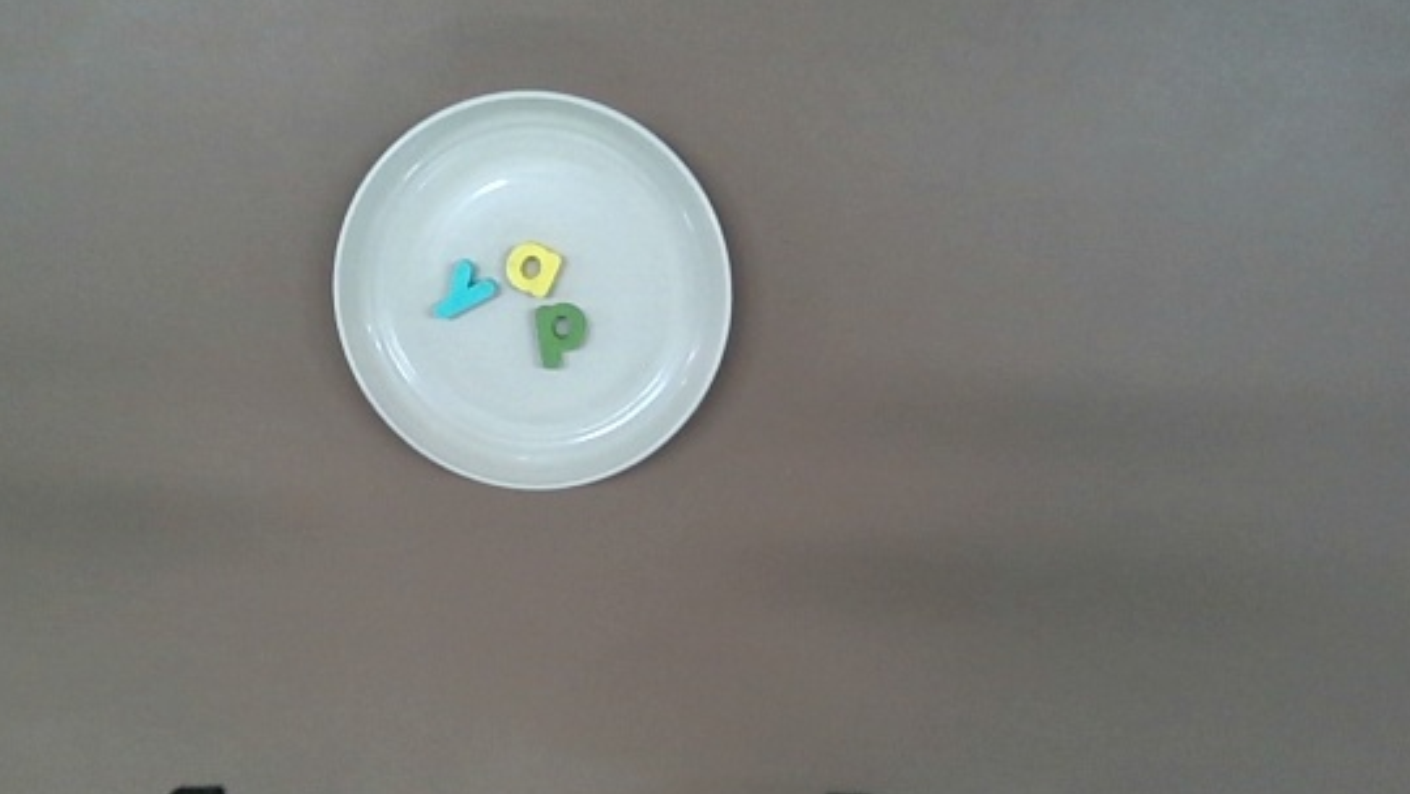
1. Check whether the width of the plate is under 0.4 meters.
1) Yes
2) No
1) Yes
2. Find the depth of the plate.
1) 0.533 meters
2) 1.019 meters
1) 0.533 meters
